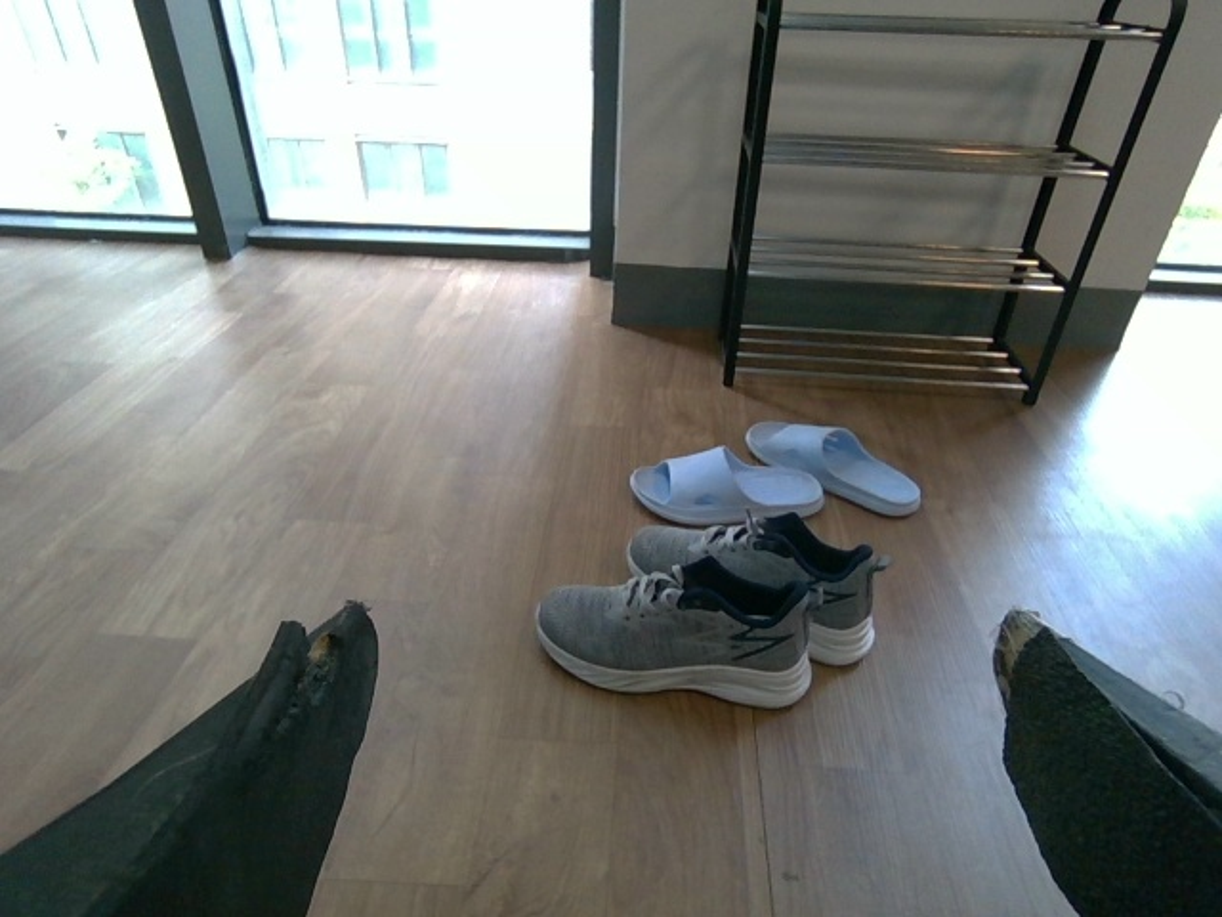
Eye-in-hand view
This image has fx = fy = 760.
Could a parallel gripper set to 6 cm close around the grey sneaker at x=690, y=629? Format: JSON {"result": false}
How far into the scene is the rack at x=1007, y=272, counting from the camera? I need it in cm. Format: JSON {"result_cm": 122.7}
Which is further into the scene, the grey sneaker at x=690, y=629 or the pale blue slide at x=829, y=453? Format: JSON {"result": "pale blue slide"}
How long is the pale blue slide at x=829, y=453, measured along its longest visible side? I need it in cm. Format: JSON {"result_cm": 24.0}
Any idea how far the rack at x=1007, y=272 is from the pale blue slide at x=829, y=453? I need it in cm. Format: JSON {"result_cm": 52.6}
